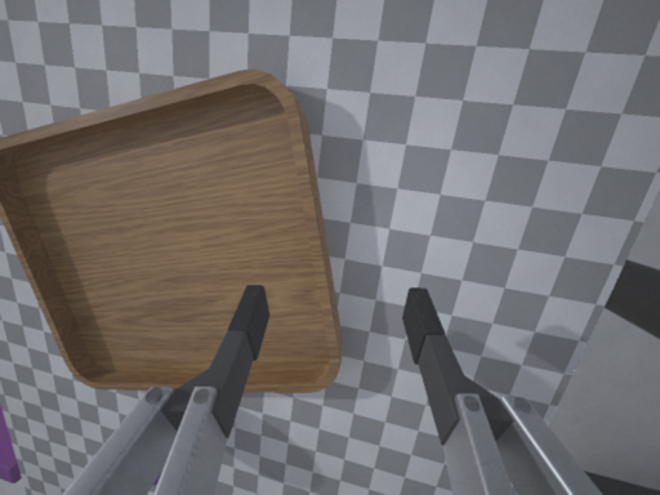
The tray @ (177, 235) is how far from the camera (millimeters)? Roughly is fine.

184 millimeters

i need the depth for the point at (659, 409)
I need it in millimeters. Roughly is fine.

822 millimeters

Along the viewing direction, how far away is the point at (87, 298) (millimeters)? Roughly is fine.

216 millimeters

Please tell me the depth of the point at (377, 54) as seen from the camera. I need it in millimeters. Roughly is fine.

137 millimeters

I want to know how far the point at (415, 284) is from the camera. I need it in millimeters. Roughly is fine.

164 millimeters

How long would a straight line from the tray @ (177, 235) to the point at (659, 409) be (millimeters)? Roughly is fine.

1427 millimeters

